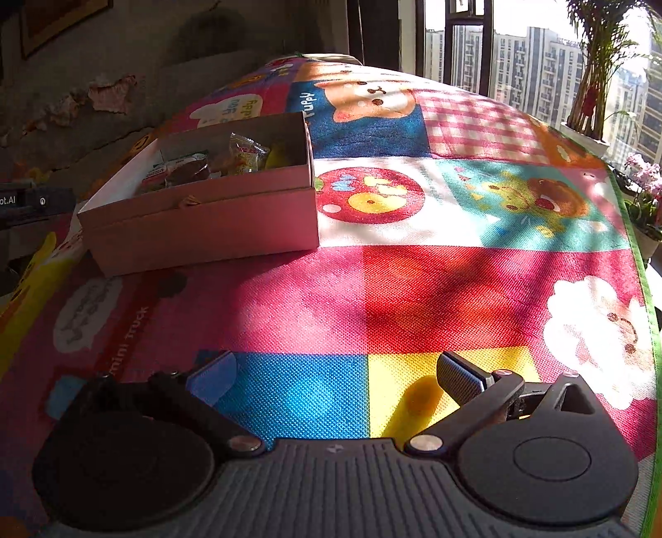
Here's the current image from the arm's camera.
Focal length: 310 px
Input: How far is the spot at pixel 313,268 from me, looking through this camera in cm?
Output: 22.1 centimetres
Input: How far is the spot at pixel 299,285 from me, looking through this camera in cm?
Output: 20.9 centimetres
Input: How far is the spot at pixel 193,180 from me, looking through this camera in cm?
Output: 25.3 centimetres
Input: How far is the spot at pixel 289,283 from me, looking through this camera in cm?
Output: 21.0 centimetres
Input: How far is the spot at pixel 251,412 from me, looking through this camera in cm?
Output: 14.2 centimetres
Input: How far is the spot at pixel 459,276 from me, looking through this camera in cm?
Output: 20.9 centimetres
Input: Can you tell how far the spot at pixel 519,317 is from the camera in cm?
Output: 17.9 centimetres
